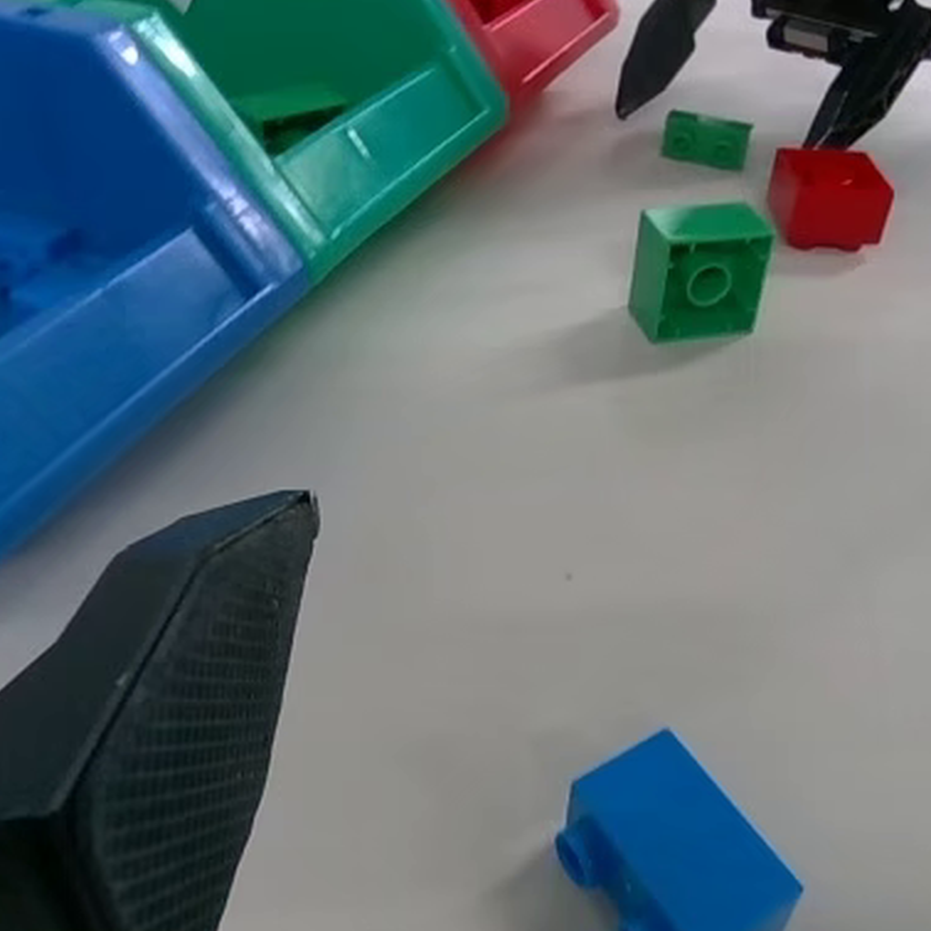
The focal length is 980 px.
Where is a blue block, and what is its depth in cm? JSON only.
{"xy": [678, 865], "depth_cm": 13.8}
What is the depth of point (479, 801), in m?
0.163
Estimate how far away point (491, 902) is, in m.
0.151
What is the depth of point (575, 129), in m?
0.381
